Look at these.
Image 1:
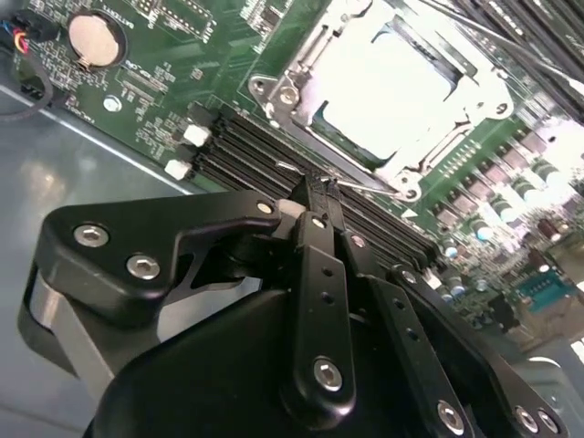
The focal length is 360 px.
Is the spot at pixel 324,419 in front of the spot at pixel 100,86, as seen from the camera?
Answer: Yes
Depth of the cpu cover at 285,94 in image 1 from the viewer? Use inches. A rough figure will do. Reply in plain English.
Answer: Its depth is about 6 in.
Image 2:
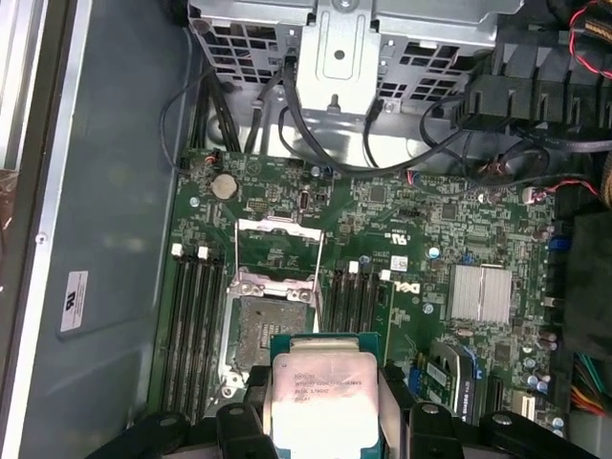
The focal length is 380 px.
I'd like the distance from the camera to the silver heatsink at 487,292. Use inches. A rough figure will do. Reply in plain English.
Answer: About 11 in.
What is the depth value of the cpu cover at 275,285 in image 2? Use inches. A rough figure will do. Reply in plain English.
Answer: The depth is 12 in.
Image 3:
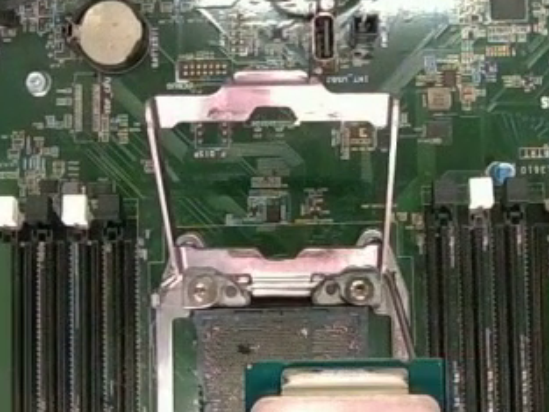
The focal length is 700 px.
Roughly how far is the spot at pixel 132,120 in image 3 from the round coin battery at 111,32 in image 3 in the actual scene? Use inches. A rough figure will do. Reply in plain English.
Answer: The distance is about 1 in.
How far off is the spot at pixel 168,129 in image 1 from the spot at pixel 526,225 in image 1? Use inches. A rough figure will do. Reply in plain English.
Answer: They're about 8 in apart.
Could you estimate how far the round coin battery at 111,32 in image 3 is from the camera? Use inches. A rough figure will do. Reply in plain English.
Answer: 8 in, roughly.
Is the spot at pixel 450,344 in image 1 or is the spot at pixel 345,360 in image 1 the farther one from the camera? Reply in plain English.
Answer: The spot at pixel 450,344 in image 1 is further.
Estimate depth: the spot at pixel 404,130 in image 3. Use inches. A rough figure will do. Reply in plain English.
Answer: Around 8 in.
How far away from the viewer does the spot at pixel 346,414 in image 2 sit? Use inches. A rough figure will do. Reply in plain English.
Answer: Roughly 6 in.
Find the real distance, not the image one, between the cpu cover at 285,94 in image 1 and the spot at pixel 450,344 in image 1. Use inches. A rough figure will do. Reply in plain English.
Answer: Estimated: 5 in.
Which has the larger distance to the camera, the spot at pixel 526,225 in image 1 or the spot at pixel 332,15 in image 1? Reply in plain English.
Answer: The spot at pixel 526,225 in image 1.
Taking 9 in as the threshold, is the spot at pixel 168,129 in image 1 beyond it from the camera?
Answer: No
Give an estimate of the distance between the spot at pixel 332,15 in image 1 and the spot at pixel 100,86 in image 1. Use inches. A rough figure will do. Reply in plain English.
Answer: Around 4 in.
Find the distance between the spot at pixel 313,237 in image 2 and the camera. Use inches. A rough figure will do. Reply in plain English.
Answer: Looks like 12 in.
